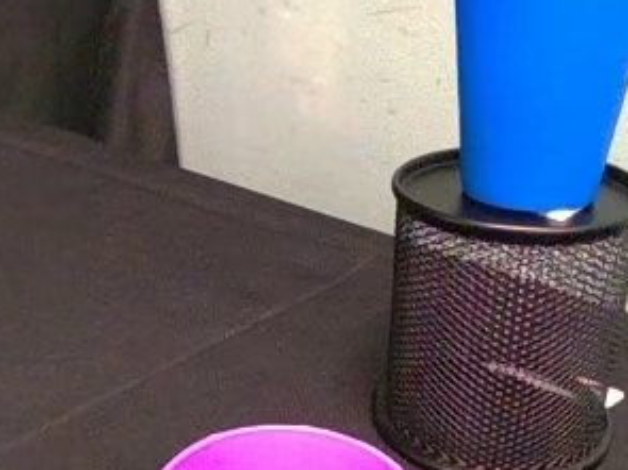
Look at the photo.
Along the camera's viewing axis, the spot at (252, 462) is 16.0 centimeters out.
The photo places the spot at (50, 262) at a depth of 46.5 centimeters.
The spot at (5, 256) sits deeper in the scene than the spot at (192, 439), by 15.8 centimeters.
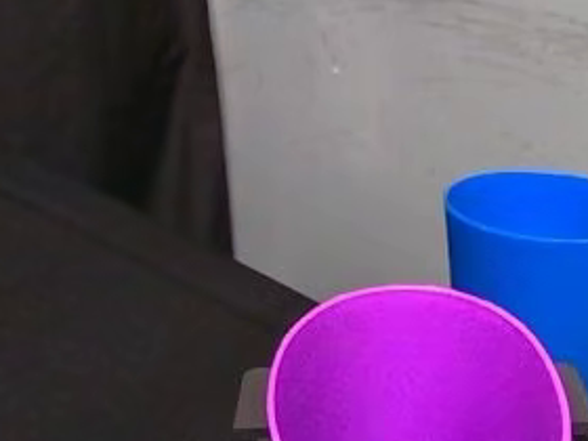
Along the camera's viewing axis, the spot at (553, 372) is 14.8 centimeters out.
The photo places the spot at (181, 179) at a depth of 106.9 centimeters.
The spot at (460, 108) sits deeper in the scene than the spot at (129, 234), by 10.3 centimeters.
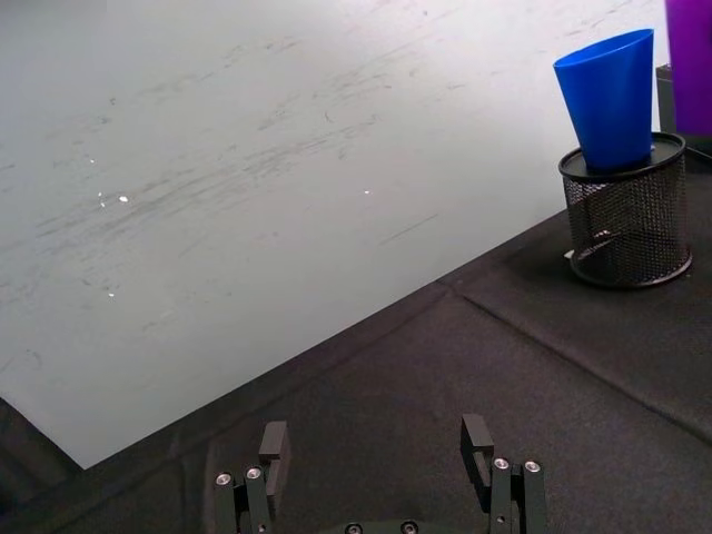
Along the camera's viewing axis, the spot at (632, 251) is 33.0 centimeters out.
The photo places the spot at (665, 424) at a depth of 23.9 centimeters.
